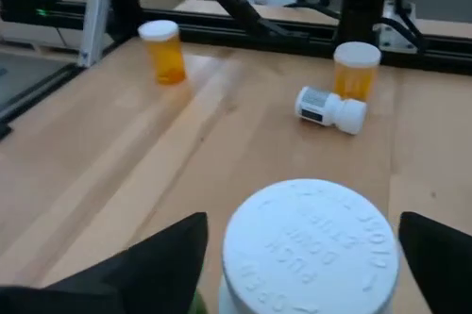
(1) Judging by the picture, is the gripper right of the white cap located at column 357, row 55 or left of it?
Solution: Left
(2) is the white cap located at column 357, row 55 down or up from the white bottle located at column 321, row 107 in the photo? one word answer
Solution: Up
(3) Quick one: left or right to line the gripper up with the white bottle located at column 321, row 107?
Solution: Right
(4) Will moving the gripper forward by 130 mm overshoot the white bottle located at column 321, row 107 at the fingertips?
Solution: No
